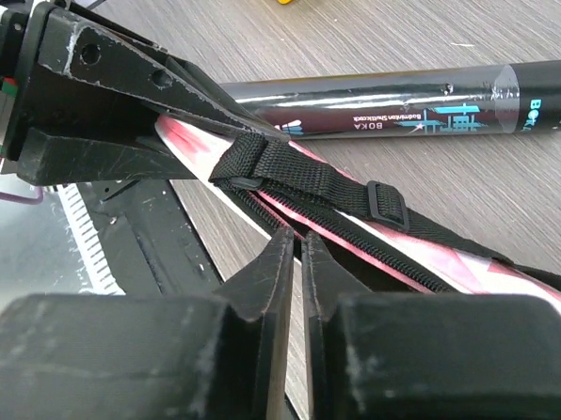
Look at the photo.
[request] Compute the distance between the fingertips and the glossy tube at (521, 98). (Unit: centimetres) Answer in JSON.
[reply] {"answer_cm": 28.4}
